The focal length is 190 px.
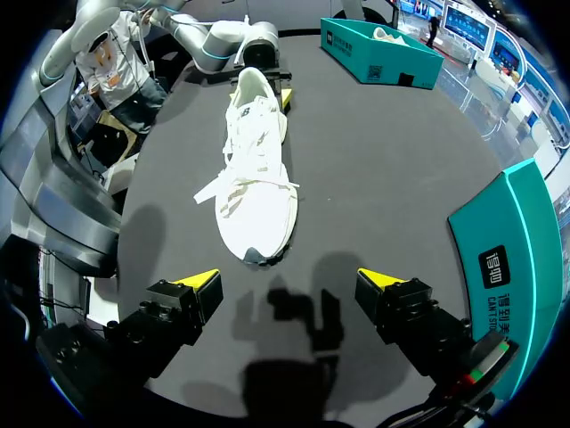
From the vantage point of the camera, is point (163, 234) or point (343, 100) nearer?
point (163, 234)

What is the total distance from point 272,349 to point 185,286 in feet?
0.591

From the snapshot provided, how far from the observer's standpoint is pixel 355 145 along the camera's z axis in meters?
0.308

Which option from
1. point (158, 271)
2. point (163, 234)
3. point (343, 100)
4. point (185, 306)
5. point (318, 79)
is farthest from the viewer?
point (318, 79)

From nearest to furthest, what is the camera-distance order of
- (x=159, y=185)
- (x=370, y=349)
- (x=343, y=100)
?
(x=370, y=349) → (x=159, y=185) → (x=343, y=100)

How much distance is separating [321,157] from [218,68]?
43.2cm

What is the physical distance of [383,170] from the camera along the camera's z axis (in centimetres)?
28.2

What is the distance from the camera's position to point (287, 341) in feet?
0.620

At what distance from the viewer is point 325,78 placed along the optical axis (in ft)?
1.403

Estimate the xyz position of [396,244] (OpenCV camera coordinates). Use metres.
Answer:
(0.150, 0.055, 0.228)

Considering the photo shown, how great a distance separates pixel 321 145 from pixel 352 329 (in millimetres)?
287

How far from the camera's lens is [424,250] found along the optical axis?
0.218m

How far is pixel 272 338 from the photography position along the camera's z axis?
0.630 feet

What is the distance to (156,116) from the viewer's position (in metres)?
0.444

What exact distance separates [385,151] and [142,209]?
1.563ft

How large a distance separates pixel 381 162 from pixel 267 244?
0.231 m

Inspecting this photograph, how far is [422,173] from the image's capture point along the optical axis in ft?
0.896

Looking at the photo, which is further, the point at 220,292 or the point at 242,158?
the point at 242,158

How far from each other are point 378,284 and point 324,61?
66.4cm

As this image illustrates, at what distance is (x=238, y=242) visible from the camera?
0.696 ft

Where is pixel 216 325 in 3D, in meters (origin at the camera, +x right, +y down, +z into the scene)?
(-0.096, 0.160, 0.202)

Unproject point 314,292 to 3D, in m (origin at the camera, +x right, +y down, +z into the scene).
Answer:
(0.032, 0.107, 0.215)
